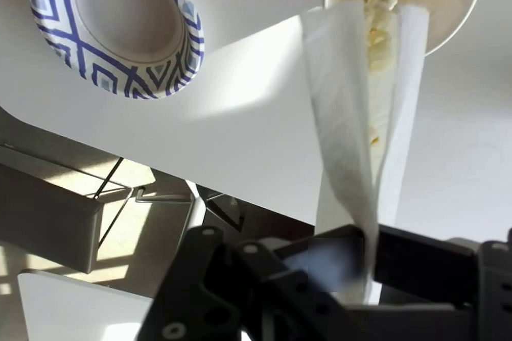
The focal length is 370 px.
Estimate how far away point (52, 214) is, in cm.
121.2
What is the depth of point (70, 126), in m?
0.49
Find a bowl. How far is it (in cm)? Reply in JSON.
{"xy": [128, 41], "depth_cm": 38.4}
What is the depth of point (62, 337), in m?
1.21
